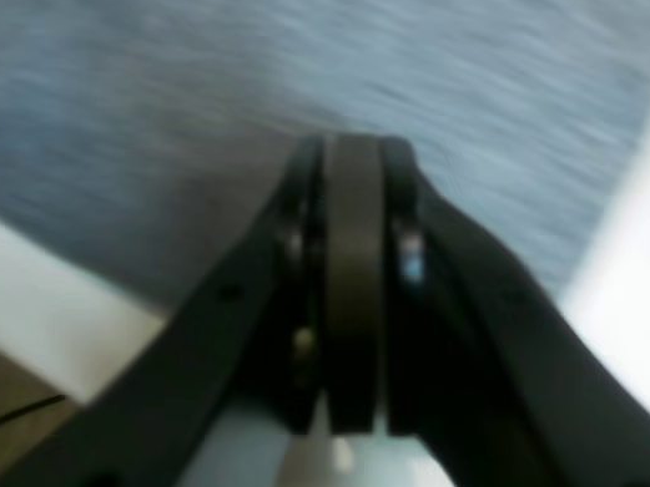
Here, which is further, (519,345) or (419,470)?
(419,470)

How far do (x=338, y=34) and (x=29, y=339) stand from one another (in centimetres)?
13.1

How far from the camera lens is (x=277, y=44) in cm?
20.0

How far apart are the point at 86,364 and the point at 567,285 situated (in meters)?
0.14

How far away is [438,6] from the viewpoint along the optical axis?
191 millimetres

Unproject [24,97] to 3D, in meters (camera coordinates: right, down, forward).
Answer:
(-0.092, -0.045, 0.217)

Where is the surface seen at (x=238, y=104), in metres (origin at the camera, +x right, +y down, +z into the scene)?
(-0.025, -0.041, 0.202)

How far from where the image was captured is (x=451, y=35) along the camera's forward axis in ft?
0.62

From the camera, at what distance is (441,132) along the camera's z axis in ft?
0.62

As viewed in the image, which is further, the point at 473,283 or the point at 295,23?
the point at 295,23

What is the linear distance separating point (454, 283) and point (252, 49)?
0.14 meters

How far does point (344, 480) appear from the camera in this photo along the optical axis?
19.0cm

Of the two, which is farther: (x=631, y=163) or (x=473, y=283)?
(x=631, y=163)

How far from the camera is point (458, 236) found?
0.304 ft

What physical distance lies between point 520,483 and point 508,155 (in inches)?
5.22

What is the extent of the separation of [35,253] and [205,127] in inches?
2.58

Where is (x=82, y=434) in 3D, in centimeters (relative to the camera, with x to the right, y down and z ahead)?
(-2.2, 1.8, 6.5)

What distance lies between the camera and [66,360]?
0.693ft

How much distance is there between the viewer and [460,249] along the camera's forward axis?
8.9cm

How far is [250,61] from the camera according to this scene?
20.2 cm

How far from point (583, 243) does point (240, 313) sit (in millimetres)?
127
